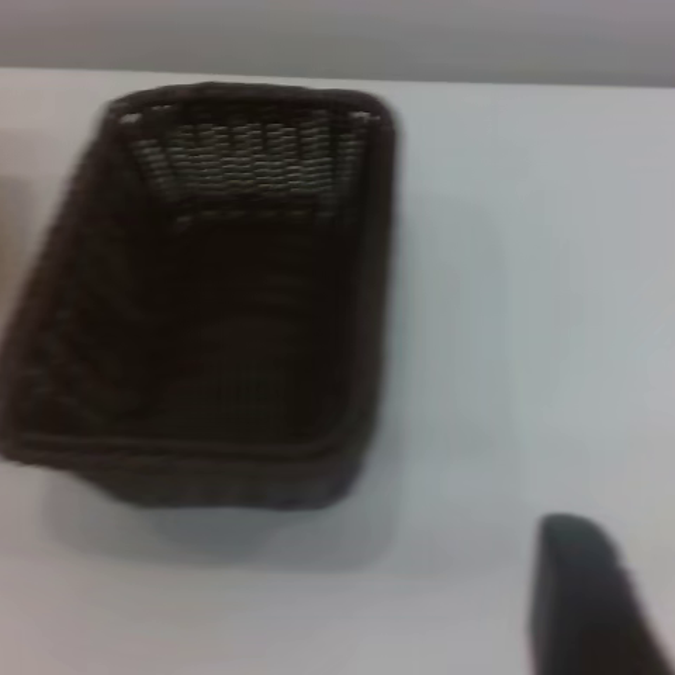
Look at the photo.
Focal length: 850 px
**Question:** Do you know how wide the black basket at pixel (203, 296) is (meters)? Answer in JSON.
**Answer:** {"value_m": 0.191}

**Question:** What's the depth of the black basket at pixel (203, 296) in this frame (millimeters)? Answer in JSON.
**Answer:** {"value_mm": 576}

